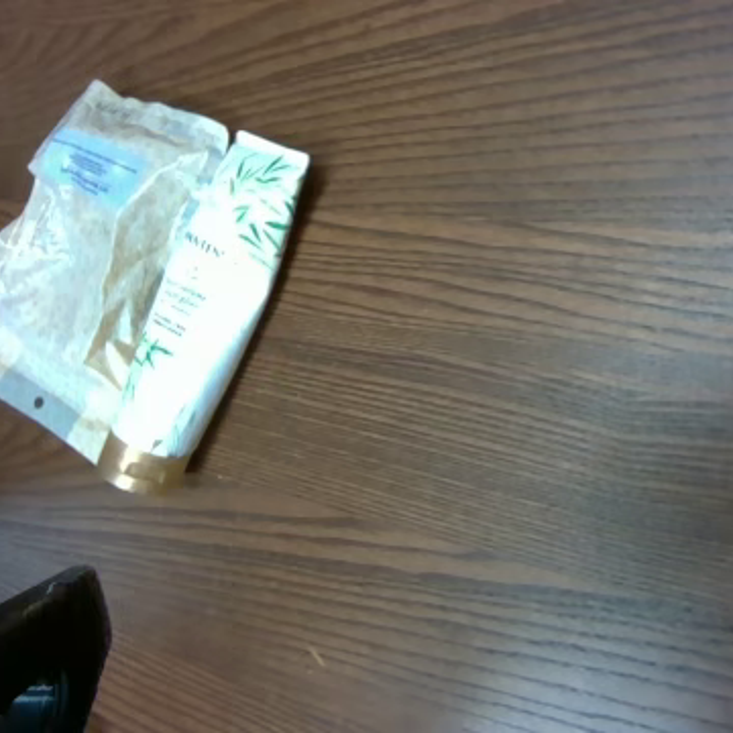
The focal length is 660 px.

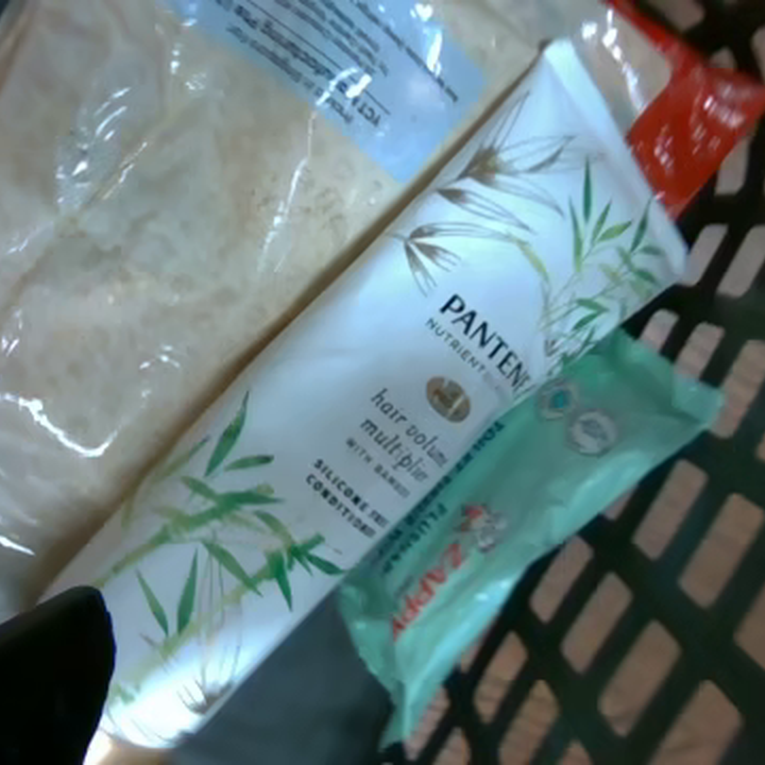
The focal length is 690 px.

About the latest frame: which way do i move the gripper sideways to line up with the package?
right
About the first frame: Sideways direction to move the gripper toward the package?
left
